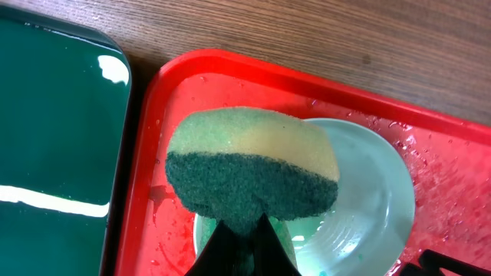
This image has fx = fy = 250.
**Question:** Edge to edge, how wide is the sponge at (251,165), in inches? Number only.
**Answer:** 1.5

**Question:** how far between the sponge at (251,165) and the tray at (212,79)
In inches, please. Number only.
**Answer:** 4.7

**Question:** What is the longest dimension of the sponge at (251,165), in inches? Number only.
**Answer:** 2.3

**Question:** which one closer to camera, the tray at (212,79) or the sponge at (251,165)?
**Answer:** sponge

